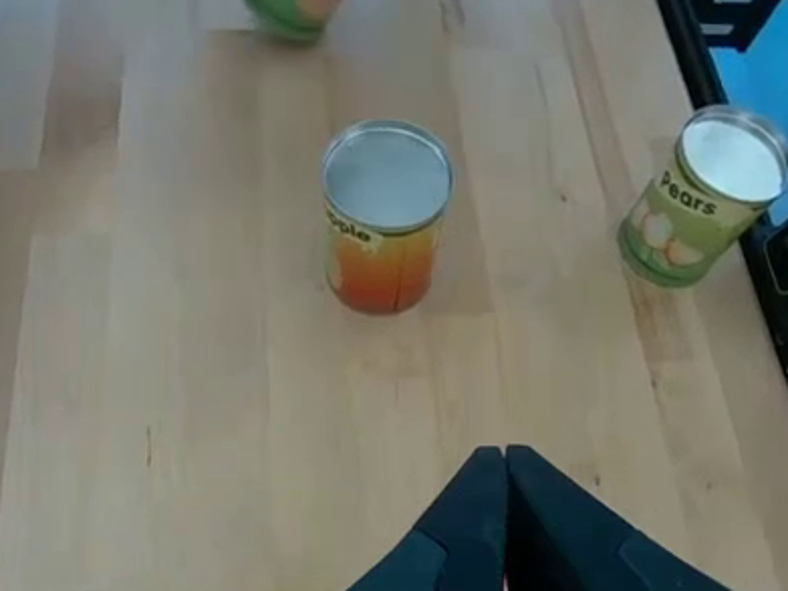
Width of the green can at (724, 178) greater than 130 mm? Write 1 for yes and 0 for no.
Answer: 0
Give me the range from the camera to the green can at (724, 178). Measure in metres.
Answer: ~0.357 m
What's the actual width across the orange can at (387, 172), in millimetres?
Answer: ~58 mm
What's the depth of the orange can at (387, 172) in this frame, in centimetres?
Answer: ~33.4 cm
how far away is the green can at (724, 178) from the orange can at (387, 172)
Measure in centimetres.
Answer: ~18.5 cm
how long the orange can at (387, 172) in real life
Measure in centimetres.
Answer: ~10.9 cm
